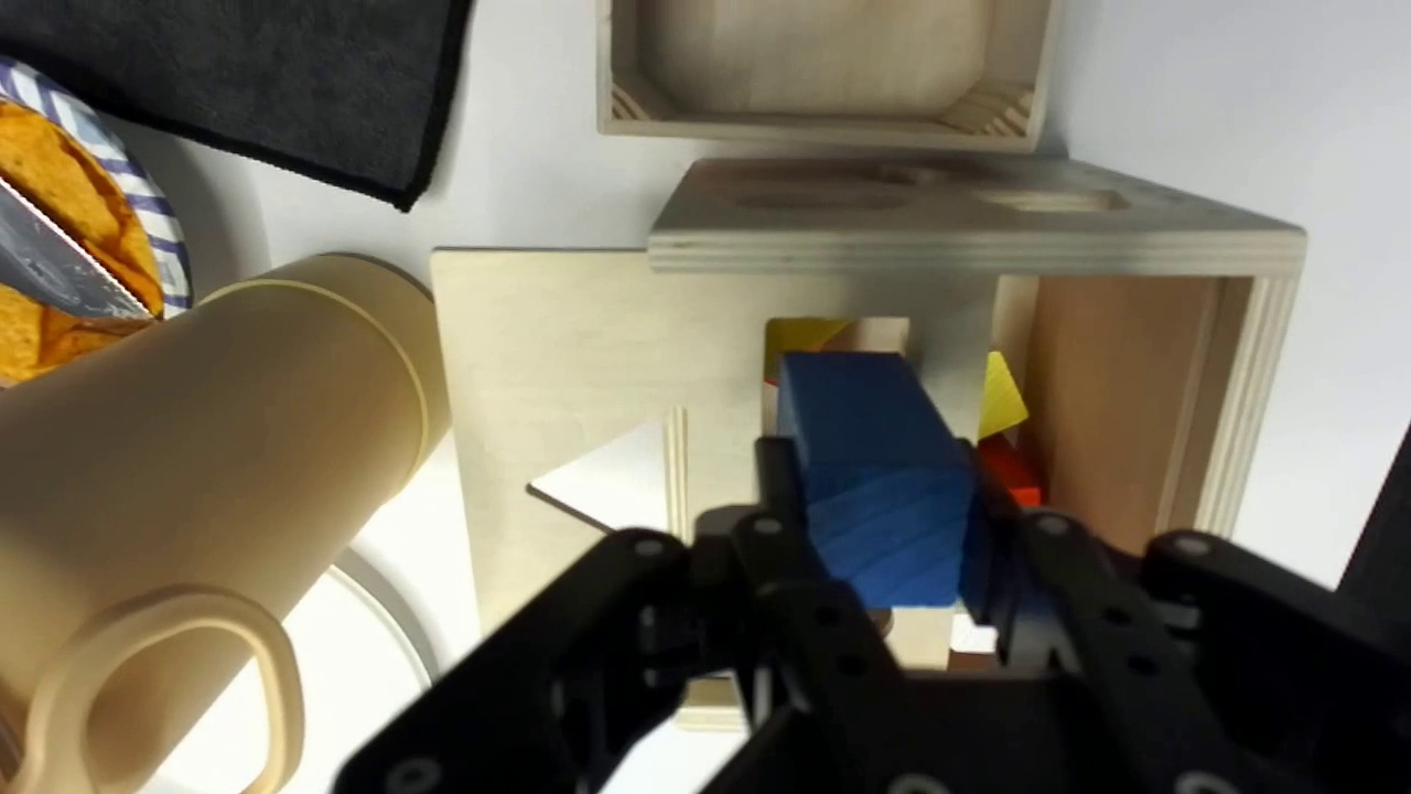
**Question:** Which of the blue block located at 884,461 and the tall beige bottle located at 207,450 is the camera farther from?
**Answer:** The tall beige bottle is more distant.

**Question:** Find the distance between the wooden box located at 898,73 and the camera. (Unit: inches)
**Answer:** Approximately 11.4 in.

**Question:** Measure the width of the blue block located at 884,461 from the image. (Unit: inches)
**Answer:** About 1.2 in.

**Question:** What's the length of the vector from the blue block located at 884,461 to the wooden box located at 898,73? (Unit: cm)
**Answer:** That's roughly 19.7 cm.

